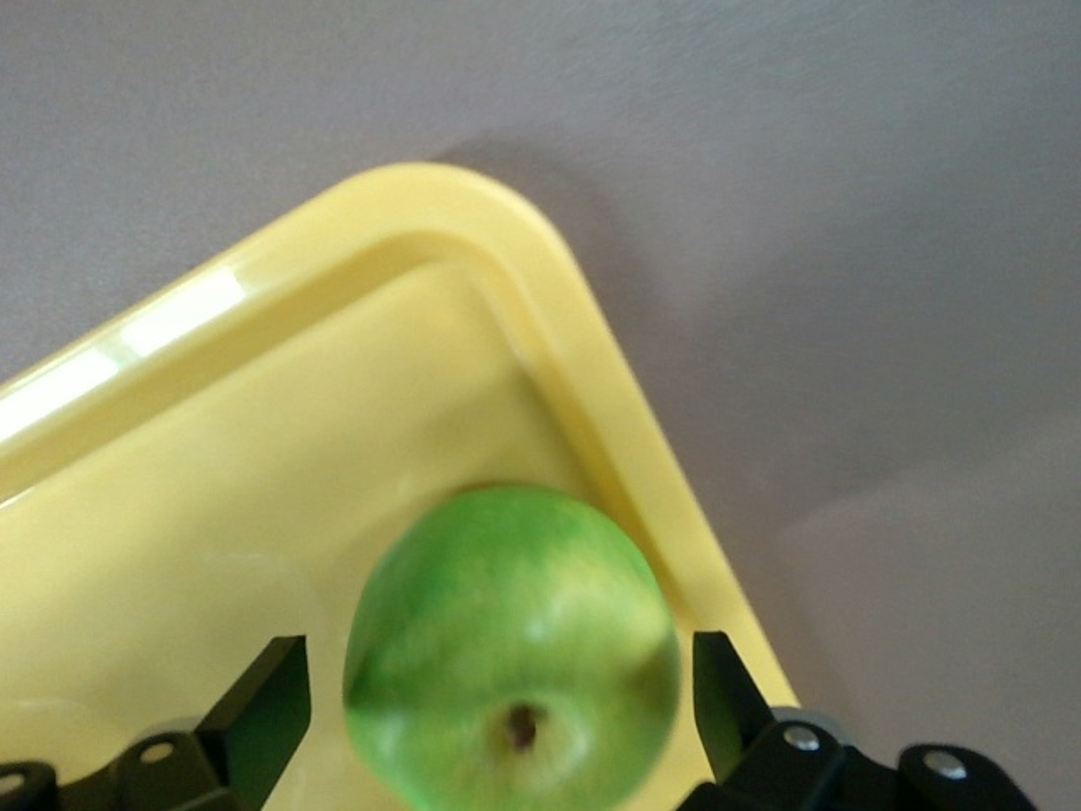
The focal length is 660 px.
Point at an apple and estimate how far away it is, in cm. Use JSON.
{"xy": [512, 658], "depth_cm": 13.2}
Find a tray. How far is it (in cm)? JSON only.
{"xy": [215, 463], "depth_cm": 18.4}
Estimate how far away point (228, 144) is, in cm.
15.9
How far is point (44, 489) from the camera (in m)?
0.183
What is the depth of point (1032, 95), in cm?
16.4
